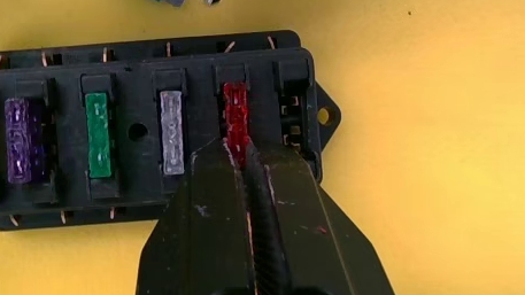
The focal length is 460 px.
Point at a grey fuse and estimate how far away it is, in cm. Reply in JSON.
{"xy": [170, 100], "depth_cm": 11.4}
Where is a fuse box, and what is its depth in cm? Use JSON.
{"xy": [94, 129], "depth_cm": 11.4}
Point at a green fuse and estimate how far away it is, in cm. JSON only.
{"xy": [97, 102], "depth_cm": 11.5}
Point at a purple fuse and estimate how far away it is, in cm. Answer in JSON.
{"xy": [25, 114], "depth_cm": 11.2}
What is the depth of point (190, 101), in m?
0.118
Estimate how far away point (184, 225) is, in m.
0.067
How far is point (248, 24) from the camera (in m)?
0.141
